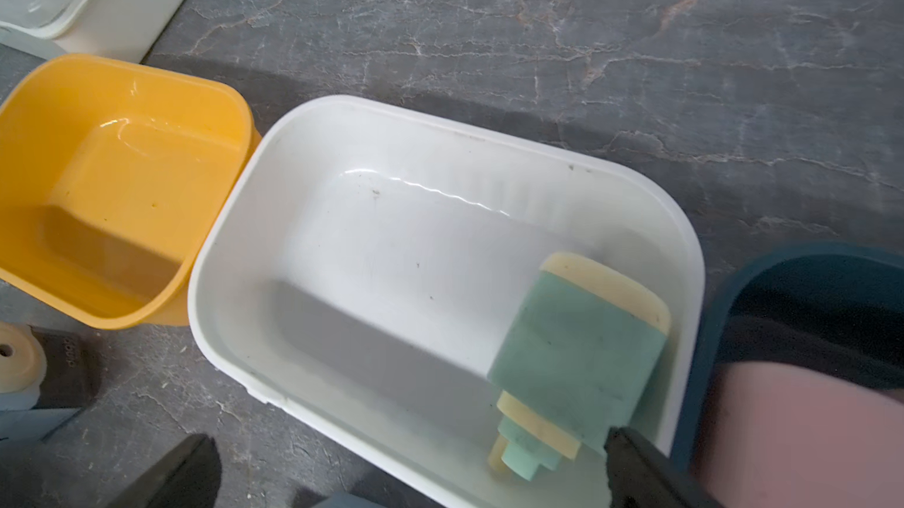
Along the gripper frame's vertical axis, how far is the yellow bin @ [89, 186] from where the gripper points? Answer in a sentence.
The gripper should go 0.031 metres down.
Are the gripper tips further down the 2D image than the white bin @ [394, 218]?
Yes.
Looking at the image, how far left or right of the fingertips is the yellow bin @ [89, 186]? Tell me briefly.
0.293 metres to the left, more or less.
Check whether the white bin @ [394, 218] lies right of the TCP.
no
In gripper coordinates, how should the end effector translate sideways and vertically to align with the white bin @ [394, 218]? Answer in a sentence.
It's 0.011 metres to the left and 0.025 metres down.
